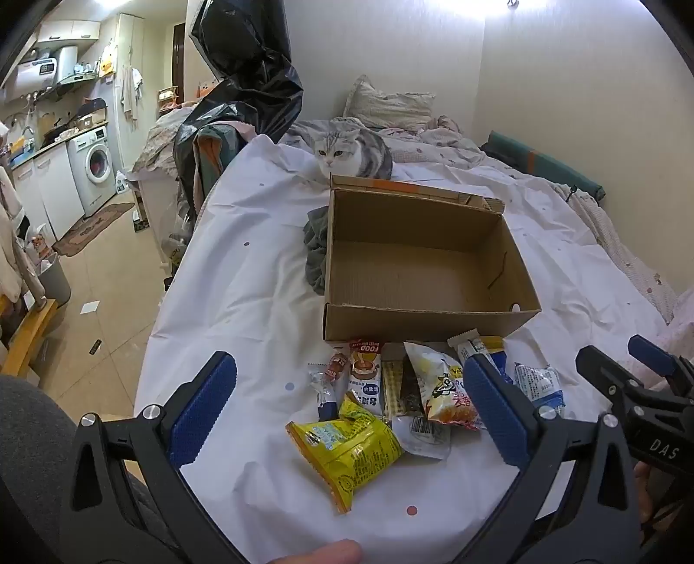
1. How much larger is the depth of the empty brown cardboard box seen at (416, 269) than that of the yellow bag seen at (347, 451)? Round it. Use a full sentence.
How much farther the empty brown cardboard box seen at (416, 269) is than the yellow bag seen at (347, 451) from the camera: 10 in.
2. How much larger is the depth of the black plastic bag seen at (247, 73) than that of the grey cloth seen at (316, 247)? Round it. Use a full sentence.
How much farther the black plastic bag seen at (247, 73) is than the grey cloth seen at (316, 247) from the camera: 13 in.
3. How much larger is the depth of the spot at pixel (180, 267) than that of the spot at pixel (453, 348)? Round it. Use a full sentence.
How much farther the spot at pixel (180, 267) is than the spot at pixel (453, 348) from the camera: 2 in.
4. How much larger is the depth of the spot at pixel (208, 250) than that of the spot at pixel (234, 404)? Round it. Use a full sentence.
How much farther the spot at pixel (208, 250) is than the spot at pixel (234, 404) from the camera: 6 in.
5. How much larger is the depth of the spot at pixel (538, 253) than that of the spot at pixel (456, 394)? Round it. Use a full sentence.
How much farther the spot at pixel (538, 253) is than the spot at pixel (456, 394) from the camera: 11 in.
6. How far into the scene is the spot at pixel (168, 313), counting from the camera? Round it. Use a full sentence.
The spot at pixel (168, 313) is at a depth of 13 in.
